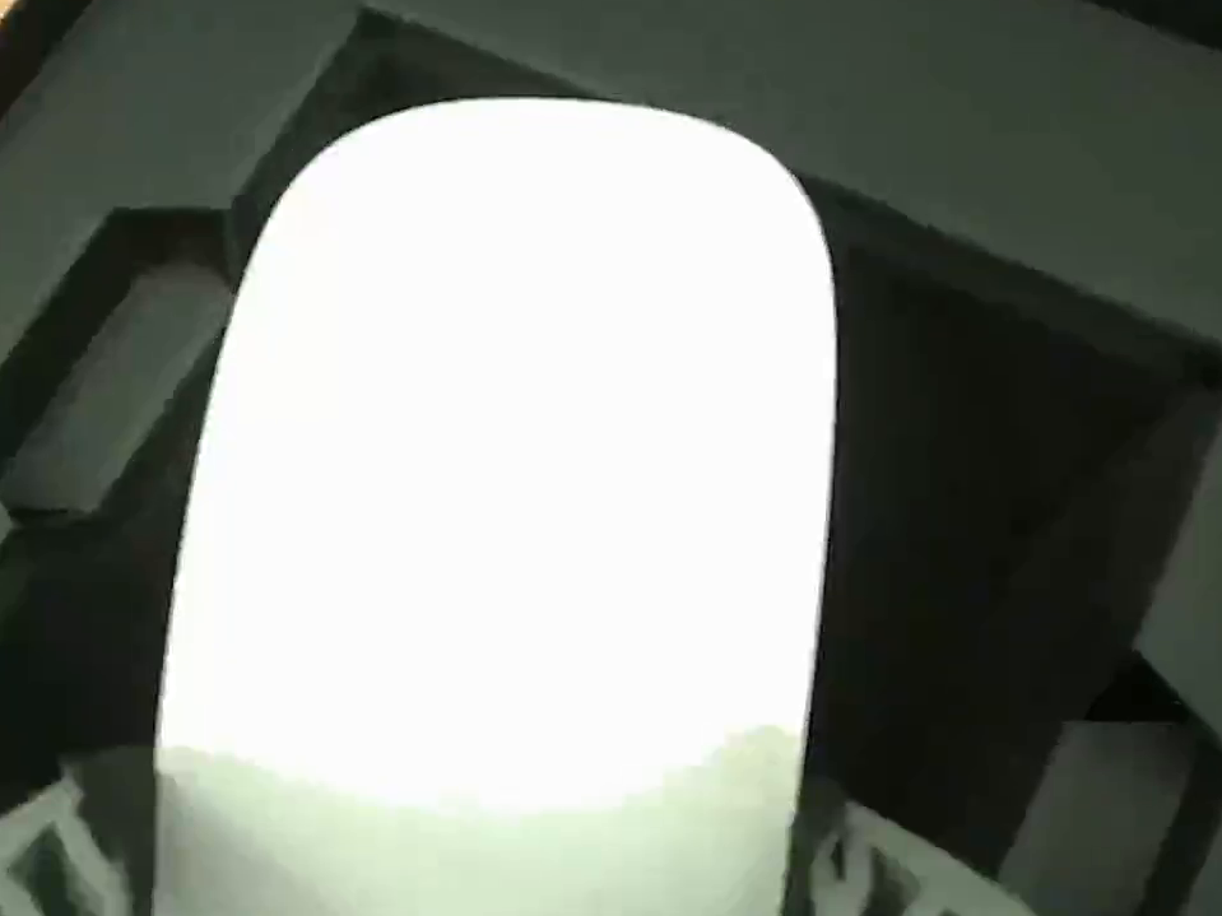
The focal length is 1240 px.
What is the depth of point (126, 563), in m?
0.17
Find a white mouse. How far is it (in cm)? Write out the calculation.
Pixel: (495, 563)
Edge pixels: (167, 634), (808, 712)
Apparent size = sqrt((808 - 167)**2 + (712 - 634)**2) = 646 px
True size ~ 5.7 cm
Distance from the camera = focal length * true size / apparent size = 1240 * 5.7 / 646 = 10.9 cm
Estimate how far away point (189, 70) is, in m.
0.17
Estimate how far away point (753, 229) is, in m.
0.11
